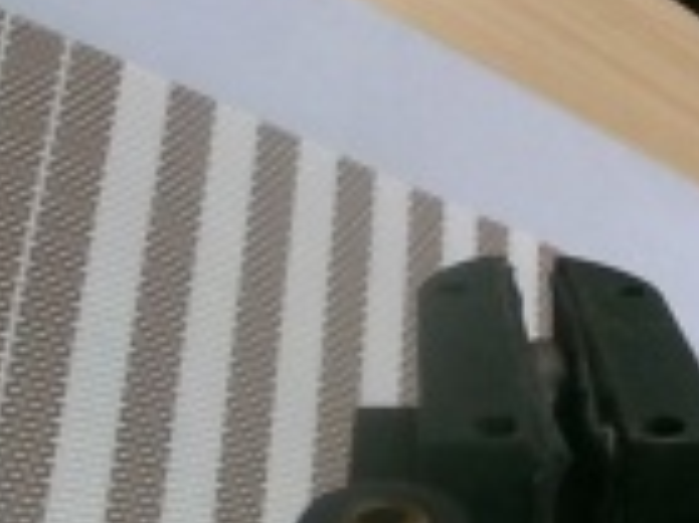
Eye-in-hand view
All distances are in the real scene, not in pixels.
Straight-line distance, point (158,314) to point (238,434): 3 cm.
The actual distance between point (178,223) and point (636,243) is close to 16 cm.
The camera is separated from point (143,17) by 24 cm.
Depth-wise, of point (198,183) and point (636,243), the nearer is point (198,183).
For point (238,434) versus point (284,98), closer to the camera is point (238,434).
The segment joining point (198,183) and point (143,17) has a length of 4 cm.
